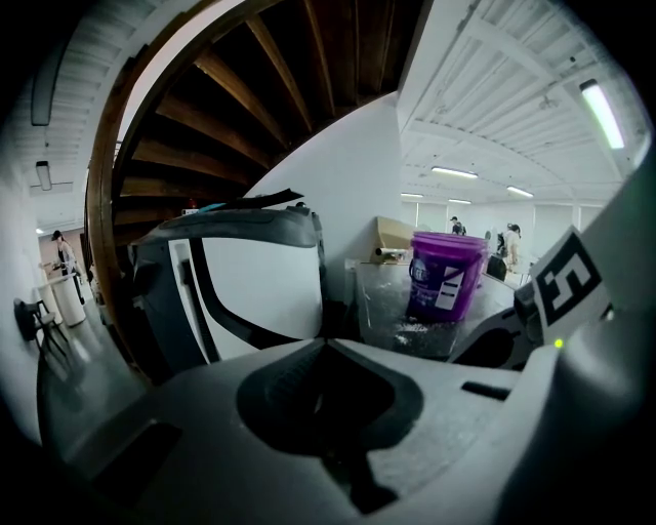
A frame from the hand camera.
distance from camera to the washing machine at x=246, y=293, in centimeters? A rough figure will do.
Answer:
34
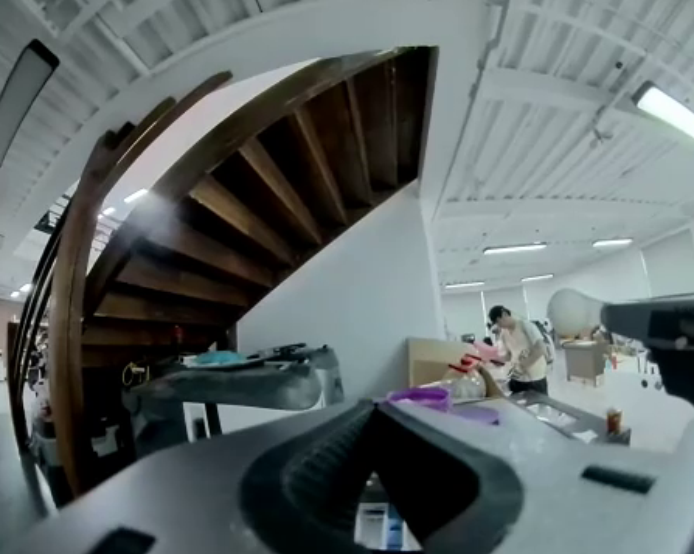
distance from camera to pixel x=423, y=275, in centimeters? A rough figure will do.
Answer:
188
